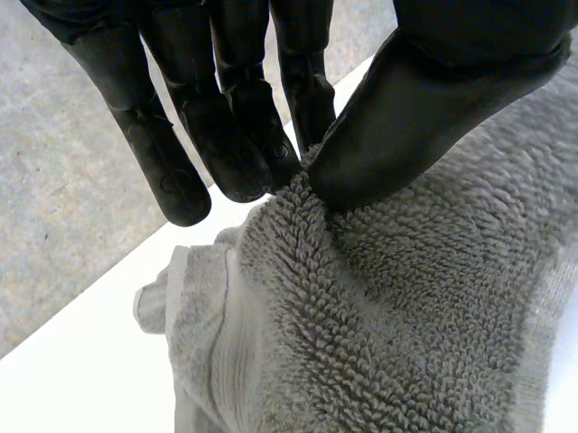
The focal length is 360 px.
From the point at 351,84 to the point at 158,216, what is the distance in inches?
19.95

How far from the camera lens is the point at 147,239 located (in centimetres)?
60.3

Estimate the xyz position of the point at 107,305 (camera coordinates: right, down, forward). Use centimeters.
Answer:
(-24.6, 11.7, 47.7)

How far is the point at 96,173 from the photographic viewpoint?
1.831 feet

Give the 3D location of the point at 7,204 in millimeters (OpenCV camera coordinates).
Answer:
(-394, -21, 490)

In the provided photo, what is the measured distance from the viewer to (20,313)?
506 mm

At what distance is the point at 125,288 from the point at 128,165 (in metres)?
0.212

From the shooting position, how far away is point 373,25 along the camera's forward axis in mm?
941

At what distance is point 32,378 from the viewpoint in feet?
1.386

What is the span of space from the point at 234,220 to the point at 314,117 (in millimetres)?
359

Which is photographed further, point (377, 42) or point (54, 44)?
point (377, 42)

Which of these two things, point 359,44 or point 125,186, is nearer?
point 125,186

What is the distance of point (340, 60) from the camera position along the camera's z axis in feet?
2.872

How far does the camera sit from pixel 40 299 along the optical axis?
0.519 meters

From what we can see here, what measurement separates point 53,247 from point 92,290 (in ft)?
0.278

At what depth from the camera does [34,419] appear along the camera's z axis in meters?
0.364
